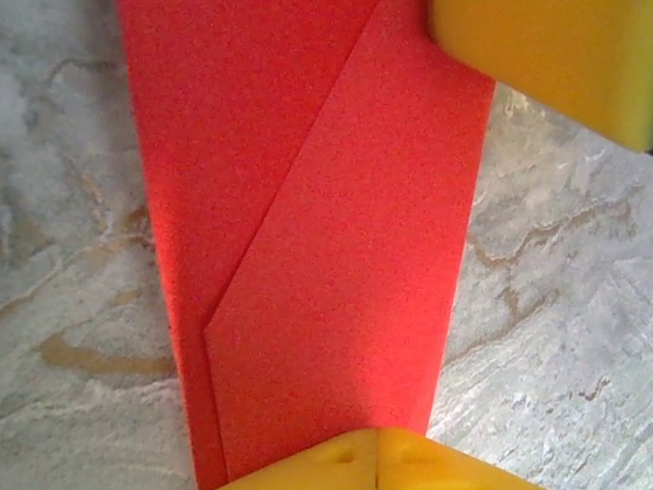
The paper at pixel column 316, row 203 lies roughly 1.8in from the fingertips.
